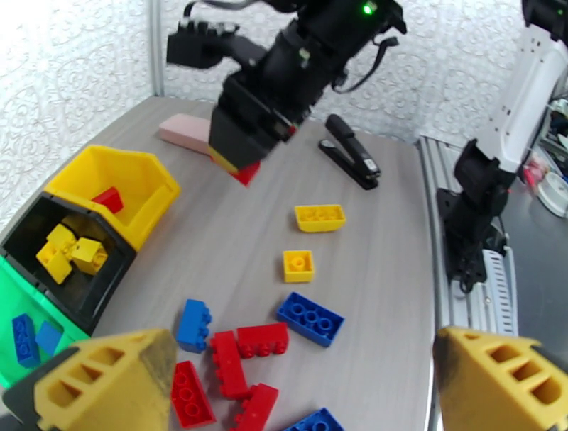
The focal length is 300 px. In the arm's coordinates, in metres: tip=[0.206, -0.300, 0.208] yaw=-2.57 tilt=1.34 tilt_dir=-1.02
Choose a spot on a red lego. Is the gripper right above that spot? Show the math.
Red lego: pixel (263, 340)
Where the gripper would land: (281, 420)
Error right in the picture ~ -0.020 m
Error up in the picture ~ 0.075 m
Picture right, in the arm's axes = (cos(yaw), sin(yaw)) = (cos(-2.57), sin(-2.57)) = (-0.841, -0.541)
Picture up, in the arm's axes = (-sin(yaw), cos(yaw)) = (0.541, -0.841)
Move = error right * picture right + error up * picture up = -0.020 * (-0.841, -0.541) + 0.075 * (0.541, -0.841) = (0.057, -0.052) m
New position = tip + move = (0.206, -0.300) + (0.057, -0.052) = (0.263, -0.352) m
Length of the move = sqrt(0.057**2 + (-0.052)**2) = 0.077 m
Lined up (within 0.02 m)? 0.077 >= 0.02, so no
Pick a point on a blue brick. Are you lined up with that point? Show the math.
Blue brick: pixel (306, 317)
Where the gripper would land: (281, 420)
Error right in the picture ~ 0.024 m
Error up in the picture ~ 0.111 m
Picture right, in the arm's axes = (cos(yaw), sin(yaw)) = (cos(-2.57), sin(-2.57)) = (-0.841, -0.541)
Picture up, in the arm's axes = (-sin(yaw), cos(yaw)) = (0.541, -0.841)
Move = error right * picture right + error up * picture up = 0.024 * (-0.841, -0.541) + 0.111 * (0.541, -0.841) = (0.040, -0.106) m
New position = tip + move = (0.206, -0.300) + (0.040, -0.106) = (0.246, -0.406) m
Length of the move = sqrt(0.040**2 + (-0.106)**2) = 0.113 m
Lined up (within 0.02 m)? 0.113 >= 0.02, so no
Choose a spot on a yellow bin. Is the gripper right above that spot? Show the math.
Yellow bin: pixel (146, 187)
Where the gripper would land: (281, 420)
Error right in the picture ~ -0.211 m
Error up in the picture ~ 0.281 m
Picture right, in the arm's axes = (cos(yaw), sin(yaw)) = (cos(-2.57), sin(-2.57)) = (-0.841, -0.541)
Picture up, in the arm's axes = (-sin(yaw), cos(yaw)) = (0.541, -0.841)
Move = error right * picture right + error up * picture up = -0.211 * (-0.841, -0.541) + 0.281 * (0.541, -0.841) = (0.329, -0.122) m
New position = tip + move = (0.206, -0.300) + (0.329, -0.122) = (0.535, -0.422) m
Length of the move = sqrt(0.329**2 + (-0.122)**2) = 0.351 m
Lined up (within 0.02 m)? 0.351 >= 0.02, so no
